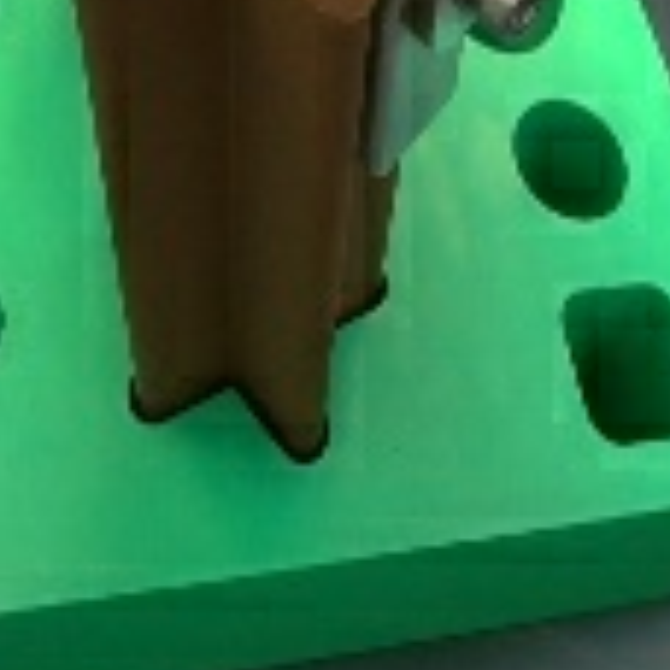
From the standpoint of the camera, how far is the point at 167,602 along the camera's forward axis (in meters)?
0.168

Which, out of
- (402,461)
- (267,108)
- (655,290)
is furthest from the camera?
(655,290)

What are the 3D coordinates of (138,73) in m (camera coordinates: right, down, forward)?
(-0.026, -0.026, 0.118)

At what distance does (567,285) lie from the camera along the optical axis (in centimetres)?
20.2

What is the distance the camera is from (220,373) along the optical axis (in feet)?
0.576

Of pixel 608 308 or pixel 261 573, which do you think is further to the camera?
pixel 608 308

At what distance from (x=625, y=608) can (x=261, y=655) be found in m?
0.090

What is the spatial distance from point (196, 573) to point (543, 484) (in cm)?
6.7

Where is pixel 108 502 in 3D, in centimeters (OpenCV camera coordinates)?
(-4.1, 2.3, 16.8)

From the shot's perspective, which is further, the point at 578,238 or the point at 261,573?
the point at 578,238

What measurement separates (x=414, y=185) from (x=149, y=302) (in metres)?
0.077

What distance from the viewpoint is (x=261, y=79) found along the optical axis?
0.402ft

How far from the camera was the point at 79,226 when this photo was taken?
18.9cm

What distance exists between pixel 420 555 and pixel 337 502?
0.017 m

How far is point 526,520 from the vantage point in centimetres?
18.0

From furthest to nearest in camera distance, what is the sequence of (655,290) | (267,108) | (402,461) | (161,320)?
(655,290) → (402,461) → (161,320) → (267,108)

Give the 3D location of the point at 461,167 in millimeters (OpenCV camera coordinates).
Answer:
(28, -29, 210)

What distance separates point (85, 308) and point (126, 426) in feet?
0.070

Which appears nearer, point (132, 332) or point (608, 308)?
point (132, 332)

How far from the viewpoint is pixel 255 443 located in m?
0.177

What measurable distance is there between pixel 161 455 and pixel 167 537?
1.2cm

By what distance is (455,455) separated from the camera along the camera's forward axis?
18.3 cm

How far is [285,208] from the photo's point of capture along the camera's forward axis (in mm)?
134
